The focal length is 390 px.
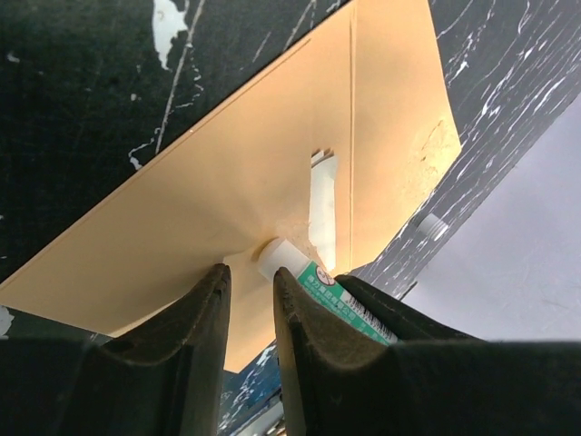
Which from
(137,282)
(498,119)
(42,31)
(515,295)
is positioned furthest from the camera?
(515,295)

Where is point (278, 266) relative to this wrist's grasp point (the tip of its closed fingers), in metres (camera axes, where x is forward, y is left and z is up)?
(0.011, -0.011, 0.000)

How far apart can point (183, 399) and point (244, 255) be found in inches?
3.41

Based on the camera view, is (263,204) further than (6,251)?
Yes

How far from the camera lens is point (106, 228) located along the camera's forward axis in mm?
89

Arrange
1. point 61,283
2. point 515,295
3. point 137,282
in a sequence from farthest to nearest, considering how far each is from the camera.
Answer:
point 515,295
point 137,282
point 61,283

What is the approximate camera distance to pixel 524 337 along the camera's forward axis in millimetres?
741

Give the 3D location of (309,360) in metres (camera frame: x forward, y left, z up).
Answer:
(0.064, -0.003, -0.023)

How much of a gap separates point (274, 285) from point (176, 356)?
0.272 feet

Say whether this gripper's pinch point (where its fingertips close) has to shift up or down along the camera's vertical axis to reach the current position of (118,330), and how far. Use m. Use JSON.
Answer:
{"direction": "down", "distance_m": 0.018}

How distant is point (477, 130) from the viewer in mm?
299

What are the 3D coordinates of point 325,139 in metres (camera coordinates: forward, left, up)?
(0.135, -0.011, 0.027)

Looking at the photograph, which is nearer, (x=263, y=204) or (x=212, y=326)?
(x=212, y=326)

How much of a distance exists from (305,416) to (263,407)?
0.534 metres

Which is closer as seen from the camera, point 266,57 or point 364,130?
point 266,57

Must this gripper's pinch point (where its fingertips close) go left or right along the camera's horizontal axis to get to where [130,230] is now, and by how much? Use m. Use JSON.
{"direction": "left", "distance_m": 0.024}

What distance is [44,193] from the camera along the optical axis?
0.235 feet

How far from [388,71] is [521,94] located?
0.244m

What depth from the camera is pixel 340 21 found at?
101 mm

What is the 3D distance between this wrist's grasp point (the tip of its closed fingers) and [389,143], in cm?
8.5

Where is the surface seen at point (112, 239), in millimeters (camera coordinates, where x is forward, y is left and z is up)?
(93, 44, -5)

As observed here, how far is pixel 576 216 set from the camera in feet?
2.149

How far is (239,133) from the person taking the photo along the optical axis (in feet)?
0.332

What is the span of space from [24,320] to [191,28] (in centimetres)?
7.9

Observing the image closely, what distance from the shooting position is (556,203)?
0.666 meters

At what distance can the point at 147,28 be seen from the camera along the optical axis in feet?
0.215

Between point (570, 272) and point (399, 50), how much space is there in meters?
0.700
